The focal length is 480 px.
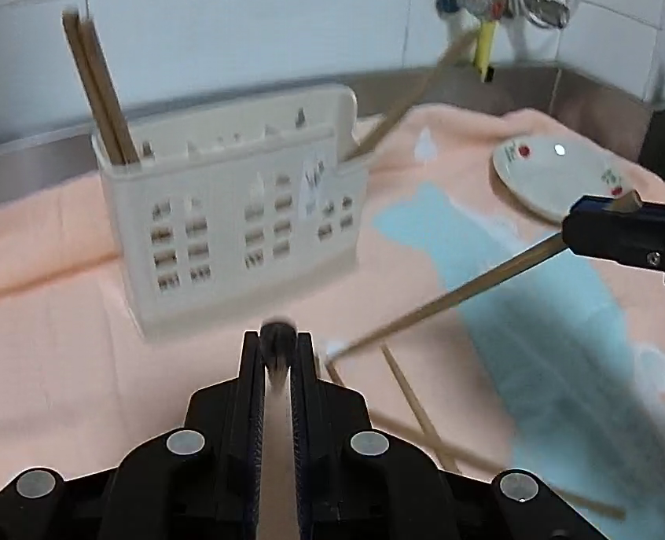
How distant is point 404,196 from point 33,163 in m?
0.367

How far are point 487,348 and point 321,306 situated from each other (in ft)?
0.440

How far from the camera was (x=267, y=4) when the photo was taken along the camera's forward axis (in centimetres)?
38.4

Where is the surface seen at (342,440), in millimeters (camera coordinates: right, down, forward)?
(2, 31, 83)

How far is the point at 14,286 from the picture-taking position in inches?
13.29

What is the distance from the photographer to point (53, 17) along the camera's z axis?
0.291 meters

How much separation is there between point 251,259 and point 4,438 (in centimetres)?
21.0

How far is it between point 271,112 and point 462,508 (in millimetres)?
319

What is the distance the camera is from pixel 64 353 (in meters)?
0.306

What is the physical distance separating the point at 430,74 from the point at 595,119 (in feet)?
1.011

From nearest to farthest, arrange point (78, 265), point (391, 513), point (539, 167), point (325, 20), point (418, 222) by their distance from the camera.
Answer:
point (391, 513) < point (78, 265) < point (325, 20) < point (418, 222) < point (539, 167)

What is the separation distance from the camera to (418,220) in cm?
48.3

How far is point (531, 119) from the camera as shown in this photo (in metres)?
0.593

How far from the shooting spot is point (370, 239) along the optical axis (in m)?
0.452

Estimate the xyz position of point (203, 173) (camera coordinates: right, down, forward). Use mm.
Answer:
(-73, -55, 266)

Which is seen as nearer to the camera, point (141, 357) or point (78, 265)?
point (141, 357)

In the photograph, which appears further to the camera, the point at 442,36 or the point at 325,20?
the point at 442,36

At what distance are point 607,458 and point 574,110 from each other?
1.800ft

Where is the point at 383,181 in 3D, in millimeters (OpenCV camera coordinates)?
(57, -97, 524)

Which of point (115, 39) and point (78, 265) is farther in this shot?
point (78, 265)

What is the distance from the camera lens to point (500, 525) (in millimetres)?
63

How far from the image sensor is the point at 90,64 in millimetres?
175

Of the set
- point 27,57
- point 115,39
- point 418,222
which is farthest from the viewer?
point 418,222
